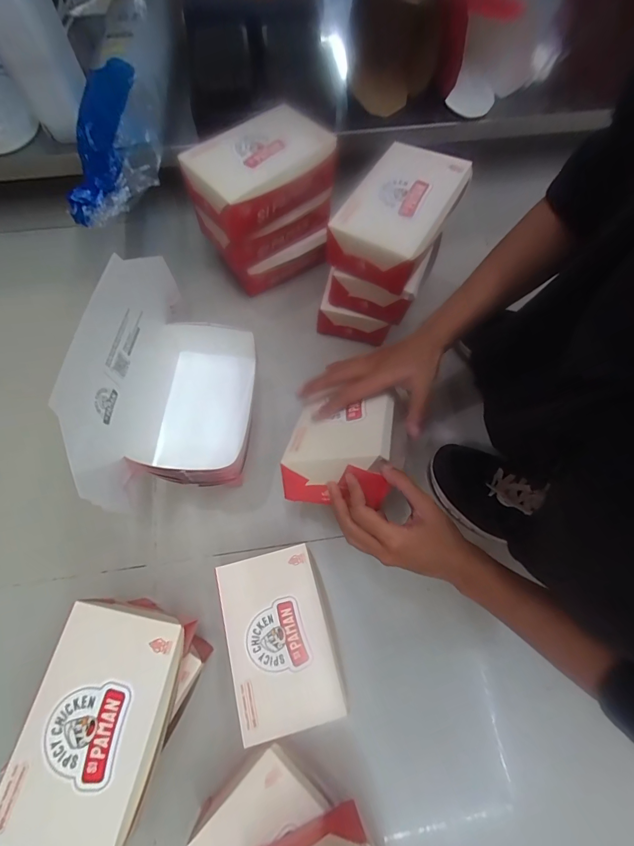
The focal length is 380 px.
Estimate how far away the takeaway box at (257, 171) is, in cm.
50.3
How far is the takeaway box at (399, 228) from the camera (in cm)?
48.2
